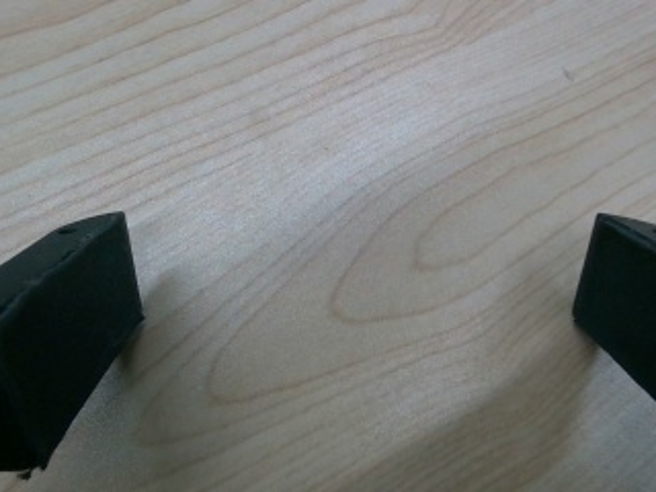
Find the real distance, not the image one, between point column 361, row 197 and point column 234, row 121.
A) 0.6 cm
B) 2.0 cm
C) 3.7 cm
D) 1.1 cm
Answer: C
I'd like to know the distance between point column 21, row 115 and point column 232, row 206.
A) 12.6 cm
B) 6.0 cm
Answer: B
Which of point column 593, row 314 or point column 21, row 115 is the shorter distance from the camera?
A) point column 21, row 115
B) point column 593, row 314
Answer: B
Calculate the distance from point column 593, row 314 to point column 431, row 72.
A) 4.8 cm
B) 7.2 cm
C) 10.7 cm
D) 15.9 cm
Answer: B
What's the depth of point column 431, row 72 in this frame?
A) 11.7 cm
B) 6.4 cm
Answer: A
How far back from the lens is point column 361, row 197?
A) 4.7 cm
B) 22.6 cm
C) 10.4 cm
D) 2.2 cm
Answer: C
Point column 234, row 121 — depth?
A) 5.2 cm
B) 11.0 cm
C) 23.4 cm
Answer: B
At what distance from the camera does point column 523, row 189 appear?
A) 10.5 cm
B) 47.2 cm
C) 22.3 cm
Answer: A
